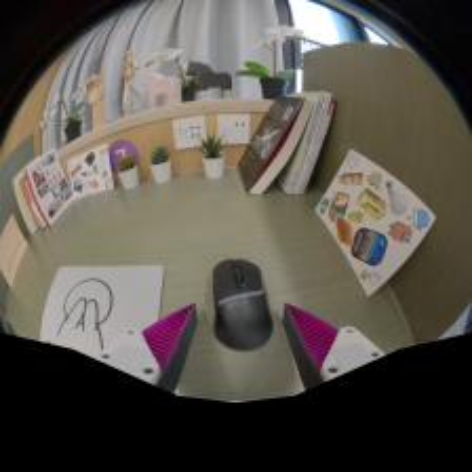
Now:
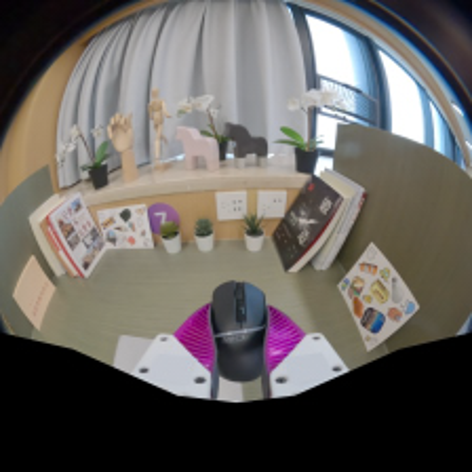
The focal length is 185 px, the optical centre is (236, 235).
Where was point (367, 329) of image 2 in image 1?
[363, 261]
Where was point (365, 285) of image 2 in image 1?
[350, 200]
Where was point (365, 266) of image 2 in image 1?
[347, 177]
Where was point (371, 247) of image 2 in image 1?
[352, 154]
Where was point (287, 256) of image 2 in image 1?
[249, 176]
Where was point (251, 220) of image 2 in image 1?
[209, 141]
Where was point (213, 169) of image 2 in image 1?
[174, 103]
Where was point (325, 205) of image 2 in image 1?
[287, 113]
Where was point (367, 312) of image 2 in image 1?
[359, 236]
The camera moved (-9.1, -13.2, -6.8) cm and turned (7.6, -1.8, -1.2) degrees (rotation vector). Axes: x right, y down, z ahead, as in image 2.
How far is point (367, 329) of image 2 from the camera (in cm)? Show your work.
In image 1: (363, 261)
Lens distortion: too large to triangulate
Estimated depth ≈ 27.4 cm
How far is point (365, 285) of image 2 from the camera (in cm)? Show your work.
In image 1: (350, 200)
Lens distortion: too large to triangulate
Estimated depth ≈ 32.6 cm
